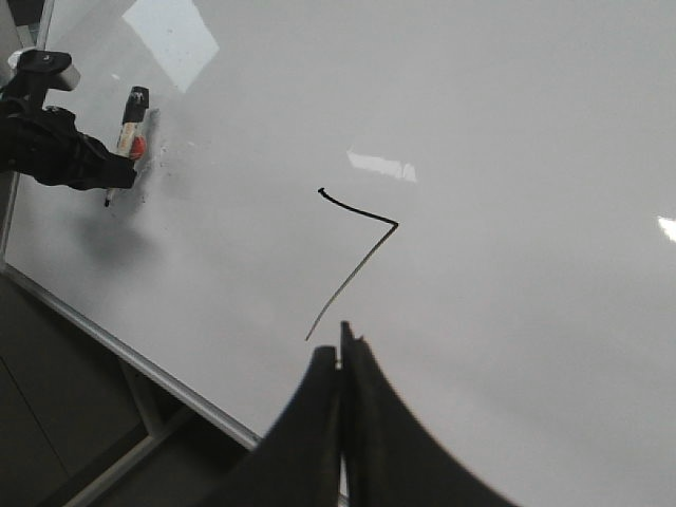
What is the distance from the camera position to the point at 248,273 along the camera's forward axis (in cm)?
53.2

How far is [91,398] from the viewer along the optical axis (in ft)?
3.635

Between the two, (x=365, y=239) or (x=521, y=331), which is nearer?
(x=521, y=331)

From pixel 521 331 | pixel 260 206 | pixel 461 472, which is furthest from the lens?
pixel 260 206

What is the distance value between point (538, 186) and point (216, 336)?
13.94 inches

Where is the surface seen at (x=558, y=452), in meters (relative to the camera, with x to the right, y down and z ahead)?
(0.153, 0.144, 0.359)

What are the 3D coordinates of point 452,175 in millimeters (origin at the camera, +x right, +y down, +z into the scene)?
(94, -52, 415)

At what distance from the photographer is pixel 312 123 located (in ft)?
1.629

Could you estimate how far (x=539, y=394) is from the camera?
36.7cm

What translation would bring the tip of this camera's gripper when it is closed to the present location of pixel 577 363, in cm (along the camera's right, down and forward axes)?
(16.1, 5.1, 23.8)

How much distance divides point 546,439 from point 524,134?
8.53 inches

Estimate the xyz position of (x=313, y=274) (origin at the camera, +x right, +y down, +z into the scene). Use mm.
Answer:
(-20, 31, 487)

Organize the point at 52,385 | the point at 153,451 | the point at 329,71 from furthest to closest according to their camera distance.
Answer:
the point at 153,451
the point at 52,385
the point at 329,71

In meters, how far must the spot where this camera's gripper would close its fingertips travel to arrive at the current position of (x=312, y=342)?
0.373

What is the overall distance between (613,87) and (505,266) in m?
0.140

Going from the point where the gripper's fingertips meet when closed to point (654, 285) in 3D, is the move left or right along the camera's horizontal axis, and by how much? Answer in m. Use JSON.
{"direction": "right", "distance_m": 0.198}

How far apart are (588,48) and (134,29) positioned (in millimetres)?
536

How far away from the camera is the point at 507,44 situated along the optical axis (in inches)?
15.57

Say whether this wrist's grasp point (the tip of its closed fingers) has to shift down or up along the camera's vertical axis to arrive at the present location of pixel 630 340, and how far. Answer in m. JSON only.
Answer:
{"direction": "down", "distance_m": 0.032}

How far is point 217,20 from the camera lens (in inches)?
22.70

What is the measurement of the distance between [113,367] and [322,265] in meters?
0.818

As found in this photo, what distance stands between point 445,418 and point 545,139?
0.223m

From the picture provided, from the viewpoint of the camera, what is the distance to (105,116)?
68.5 centimetres

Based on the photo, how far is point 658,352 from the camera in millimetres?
327

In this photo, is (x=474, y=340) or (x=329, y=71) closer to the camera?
(x=474, y=340)

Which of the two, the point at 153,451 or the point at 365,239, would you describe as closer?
the point at 365,239

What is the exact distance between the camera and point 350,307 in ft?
1.518
